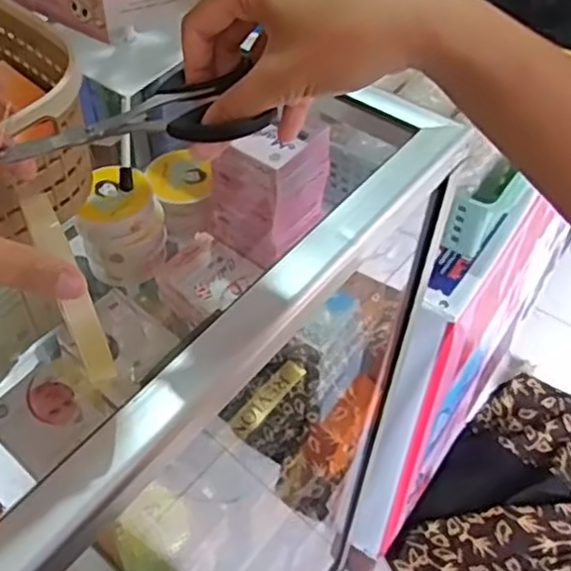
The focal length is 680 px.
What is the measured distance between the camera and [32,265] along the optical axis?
10.53 inches

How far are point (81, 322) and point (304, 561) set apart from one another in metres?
0.964

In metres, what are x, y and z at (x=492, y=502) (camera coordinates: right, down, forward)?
(0.390, 0.409, 1.385)

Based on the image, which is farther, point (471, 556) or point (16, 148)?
point (471, 556)

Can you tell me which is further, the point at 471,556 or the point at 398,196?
the point at 471,556

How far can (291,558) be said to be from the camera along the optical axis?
45.15 inches

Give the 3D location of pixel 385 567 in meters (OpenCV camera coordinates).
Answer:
(0.175, 0.502, 1.291)

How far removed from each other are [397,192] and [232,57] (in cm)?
16.3

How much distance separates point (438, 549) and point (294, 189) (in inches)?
37.90

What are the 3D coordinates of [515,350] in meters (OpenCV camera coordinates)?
(0.502, 0.139, 1.574)

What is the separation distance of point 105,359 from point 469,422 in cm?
129.6

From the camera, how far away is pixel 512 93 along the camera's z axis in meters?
0.262

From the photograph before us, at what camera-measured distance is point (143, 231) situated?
0.636 meters

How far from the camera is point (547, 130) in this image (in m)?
0.265

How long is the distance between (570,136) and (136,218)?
1.434 feet

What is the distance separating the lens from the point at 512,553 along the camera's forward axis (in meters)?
1.327

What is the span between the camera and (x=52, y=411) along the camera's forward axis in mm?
557

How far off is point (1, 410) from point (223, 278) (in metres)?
0.224

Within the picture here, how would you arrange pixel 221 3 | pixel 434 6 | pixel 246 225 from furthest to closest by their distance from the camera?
1. pixel 246 225
2. pixel 221 3
3. pixel 434 6

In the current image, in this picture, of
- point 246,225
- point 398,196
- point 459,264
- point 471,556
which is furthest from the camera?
point 471,556

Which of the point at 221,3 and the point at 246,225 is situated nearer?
the point at 221,3

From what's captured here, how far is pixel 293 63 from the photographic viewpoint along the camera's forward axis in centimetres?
28.0

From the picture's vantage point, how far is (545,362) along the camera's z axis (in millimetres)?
1533
